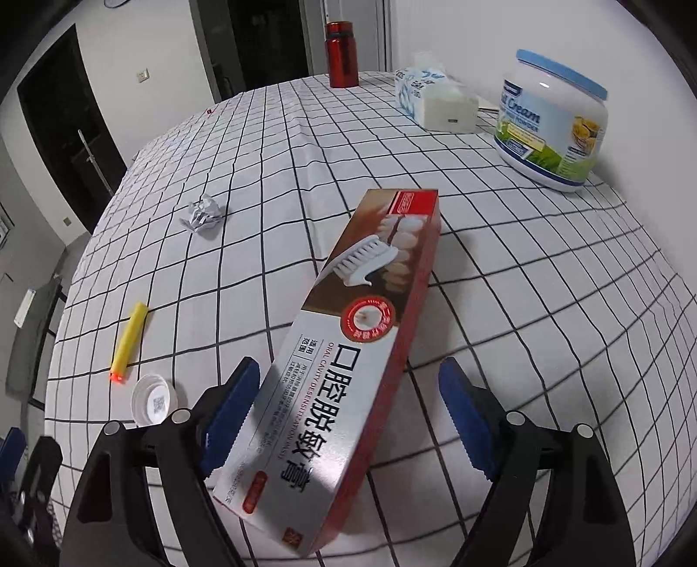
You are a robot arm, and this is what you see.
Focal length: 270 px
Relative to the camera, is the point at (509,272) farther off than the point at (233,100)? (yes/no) No
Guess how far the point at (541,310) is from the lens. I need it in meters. 0.158 metres
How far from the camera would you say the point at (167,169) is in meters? 0.342 metres
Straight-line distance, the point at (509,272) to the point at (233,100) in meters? 0.839 metres
